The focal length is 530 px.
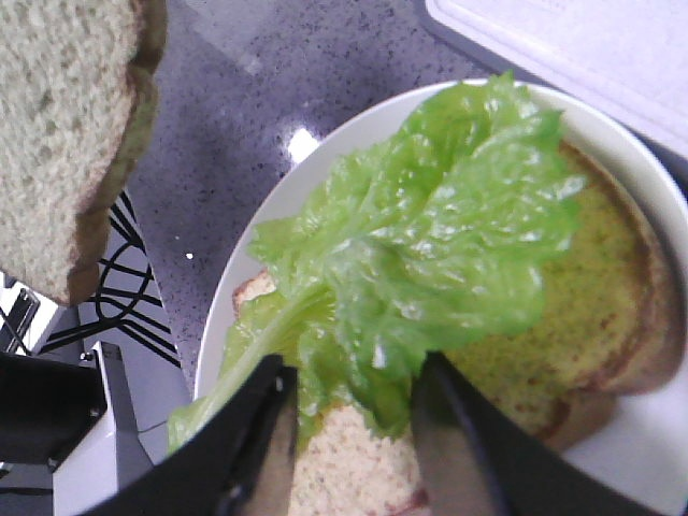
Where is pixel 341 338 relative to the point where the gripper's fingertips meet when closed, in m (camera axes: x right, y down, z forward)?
(-0.003, -0.010, 0.007)

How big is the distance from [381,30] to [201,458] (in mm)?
241

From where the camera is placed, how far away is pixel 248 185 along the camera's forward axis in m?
0.29

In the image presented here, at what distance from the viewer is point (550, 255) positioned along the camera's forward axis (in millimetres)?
112

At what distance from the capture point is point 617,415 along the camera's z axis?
134mm

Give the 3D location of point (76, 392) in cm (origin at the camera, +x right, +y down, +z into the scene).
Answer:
(-24.0, 13.4, 48.6)

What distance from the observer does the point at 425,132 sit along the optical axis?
14.4 centimetres

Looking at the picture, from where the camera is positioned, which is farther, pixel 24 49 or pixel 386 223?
pixel 24 49

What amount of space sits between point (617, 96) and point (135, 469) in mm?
488

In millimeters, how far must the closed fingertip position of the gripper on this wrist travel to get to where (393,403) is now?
9

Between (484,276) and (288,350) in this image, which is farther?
(288,350)

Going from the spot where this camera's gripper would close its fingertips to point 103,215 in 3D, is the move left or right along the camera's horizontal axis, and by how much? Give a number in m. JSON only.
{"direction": "left", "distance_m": 0.091}

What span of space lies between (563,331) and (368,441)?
0.07 metres

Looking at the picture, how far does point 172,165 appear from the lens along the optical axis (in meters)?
0.36

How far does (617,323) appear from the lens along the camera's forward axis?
128 millimetres

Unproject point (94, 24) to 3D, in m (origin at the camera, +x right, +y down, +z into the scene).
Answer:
(-0.076, -0.068, 0.164)

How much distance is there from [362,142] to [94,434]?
1.358ft

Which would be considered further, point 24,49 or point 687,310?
point 24,49

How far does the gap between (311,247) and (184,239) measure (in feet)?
0.54

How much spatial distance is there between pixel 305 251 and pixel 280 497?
0.09 m

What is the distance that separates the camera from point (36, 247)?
199 millimetres

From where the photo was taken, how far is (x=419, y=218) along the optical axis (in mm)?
132

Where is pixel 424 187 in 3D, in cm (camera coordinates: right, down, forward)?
(2.2, -1.5, 13.9)

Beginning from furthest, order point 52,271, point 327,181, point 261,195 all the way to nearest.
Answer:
point 261,195 > point 52,271 > point 327,181

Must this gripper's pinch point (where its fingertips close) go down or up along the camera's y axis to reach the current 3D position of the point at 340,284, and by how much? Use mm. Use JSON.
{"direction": "up", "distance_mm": 22}

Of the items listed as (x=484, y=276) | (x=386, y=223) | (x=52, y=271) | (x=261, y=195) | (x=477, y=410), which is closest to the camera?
(x=477, y=410)

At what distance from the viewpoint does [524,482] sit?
6.6 cm
